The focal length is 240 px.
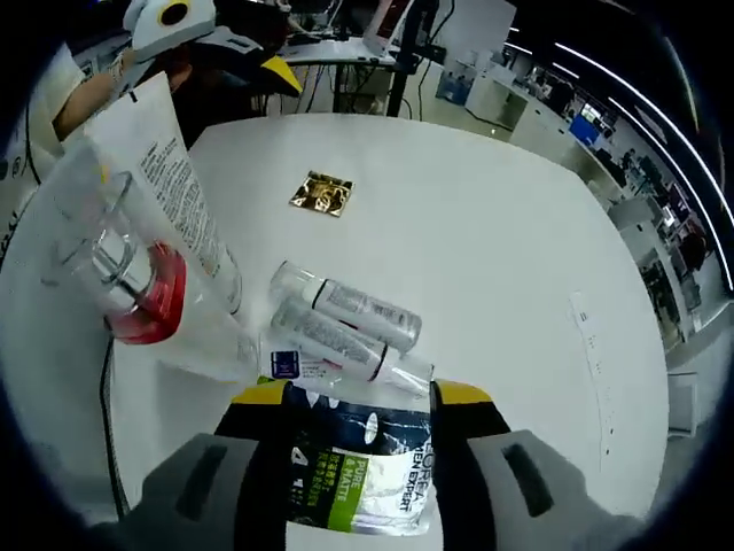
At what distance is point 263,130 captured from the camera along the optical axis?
35.4cm

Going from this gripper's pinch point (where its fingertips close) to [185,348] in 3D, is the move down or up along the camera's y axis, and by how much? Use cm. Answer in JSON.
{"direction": "up", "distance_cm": 2.5}

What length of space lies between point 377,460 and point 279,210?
263 millimetres

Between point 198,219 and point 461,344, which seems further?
point 461,344

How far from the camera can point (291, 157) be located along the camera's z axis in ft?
1.03

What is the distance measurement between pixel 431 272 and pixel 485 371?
0.371 feet

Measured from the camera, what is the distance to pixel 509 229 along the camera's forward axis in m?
0.30

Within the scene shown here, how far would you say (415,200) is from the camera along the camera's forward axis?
298 millimetres

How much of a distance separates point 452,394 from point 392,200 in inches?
9.77

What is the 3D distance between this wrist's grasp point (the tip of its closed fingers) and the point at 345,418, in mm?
65

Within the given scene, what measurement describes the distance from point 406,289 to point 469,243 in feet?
0.37

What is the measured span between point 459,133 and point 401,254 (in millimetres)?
415

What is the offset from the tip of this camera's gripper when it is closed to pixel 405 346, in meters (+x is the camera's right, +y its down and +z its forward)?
(0.019, -0.004, 0.043)

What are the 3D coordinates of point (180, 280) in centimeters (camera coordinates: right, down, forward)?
(-6.9, 0.2, 7.3)

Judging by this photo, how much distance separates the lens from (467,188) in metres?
0.34

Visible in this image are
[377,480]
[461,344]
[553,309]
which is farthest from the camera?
[553,309]

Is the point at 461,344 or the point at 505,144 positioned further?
the point at 505,144

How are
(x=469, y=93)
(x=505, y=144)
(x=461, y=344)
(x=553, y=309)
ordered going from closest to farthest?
(x=461, y=344), (x=553, y=309), (x=505, y=144), (x=469, y=93)

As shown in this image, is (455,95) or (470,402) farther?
(455,95)

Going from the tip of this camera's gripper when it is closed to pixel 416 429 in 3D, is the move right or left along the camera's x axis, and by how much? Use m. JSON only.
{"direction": "right", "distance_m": 0.030}

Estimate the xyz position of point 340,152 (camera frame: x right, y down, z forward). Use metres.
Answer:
(-0.036, -0.188, 0.335)

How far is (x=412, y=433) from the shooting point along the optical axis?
15.7 centimetres

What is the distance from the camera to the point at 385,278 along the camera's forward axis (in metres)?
0.23

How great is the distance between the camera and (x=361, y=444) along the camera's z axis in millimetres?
148

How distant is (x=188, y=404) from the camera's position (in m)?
0.14

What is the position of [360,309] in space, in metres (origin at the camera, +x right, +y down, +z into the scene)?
(-0.002, 0.025, 0.179)

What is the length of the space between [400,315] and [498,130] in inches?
141.30
